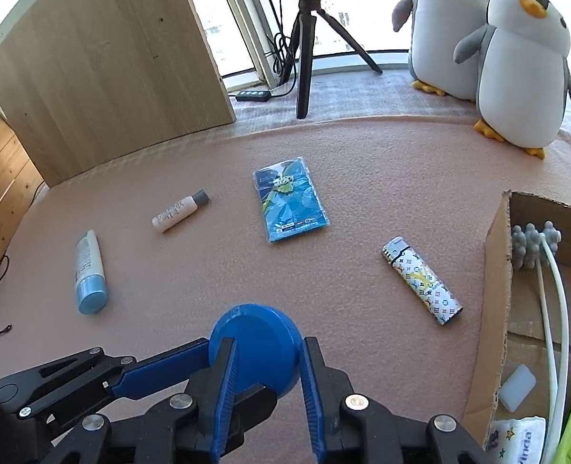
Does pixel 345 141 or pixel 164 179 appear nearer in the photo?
pixel 345 141

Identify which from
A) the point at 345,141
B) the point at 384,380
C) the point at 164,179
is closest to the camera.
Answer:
the point at 384,380

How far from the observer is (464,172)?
0.272m

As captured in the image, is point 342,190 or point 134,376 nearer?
point 134,376

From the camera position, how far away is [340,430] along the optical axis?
66 millimetres

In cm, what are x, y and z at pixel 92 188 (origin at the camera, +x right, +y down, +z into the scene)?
(-36.6, -9.5, 47.4)

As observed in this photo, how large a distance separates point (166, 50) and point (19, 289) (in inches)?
19.38

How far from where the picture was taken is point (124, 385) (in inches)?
4.32

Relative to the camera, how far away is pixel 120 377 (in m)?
0.111

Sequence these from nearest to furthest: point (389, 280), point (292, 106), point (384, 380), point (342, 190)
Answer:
point (384, 380), point (389, 280), point (342, 190), point (292, 106)

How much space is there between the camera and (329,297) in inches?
9.03

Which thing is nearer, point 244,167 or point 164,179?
point 244,167

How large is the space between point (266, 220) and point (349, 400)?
0.225 metres

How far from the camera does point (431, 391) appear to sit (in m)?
0.164

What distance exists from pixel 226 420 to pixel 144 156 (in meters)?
0.504

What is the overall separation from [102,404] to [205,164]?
1.103 feet

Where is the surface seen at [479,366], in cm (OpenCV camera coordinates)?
(13.4, 8.5, 15.2)

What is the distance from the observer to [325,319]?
0.718ft

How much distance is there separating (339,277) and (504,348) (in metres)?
0.144

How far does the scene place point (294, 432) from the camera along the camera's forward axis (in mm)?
171

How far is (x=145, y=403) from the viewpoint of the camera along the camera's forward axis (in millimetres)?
205

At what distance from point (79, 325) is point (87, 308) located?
0.038 m

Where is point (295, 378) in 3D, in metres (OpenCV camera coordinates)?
(0.005, 0.066, 0.121)
